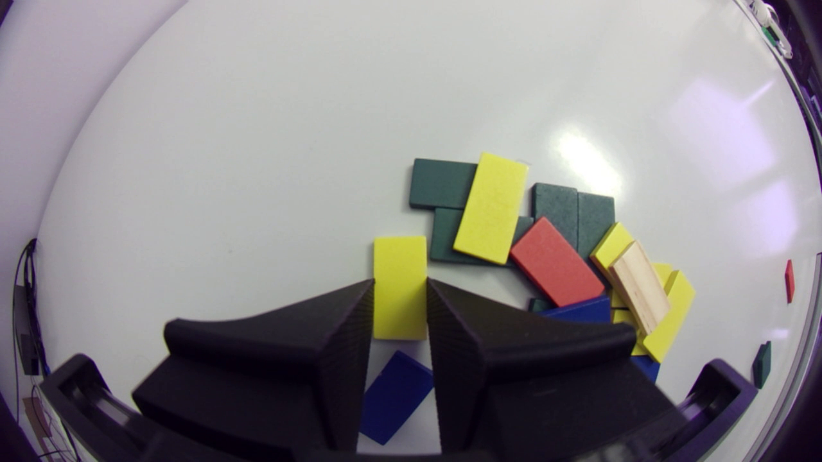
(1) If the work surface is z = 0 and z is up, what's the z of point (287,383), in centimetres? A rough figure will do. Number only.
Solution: 8
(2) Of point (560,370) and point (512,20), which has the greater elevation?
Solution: point (560,370)
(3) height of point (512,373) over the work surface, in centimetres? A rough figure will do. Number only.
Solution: 7
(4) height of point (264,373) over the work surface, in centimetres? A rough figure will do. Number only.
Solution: 8
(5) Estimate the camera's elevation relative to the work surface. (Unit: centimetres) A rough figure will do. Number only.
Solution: 12
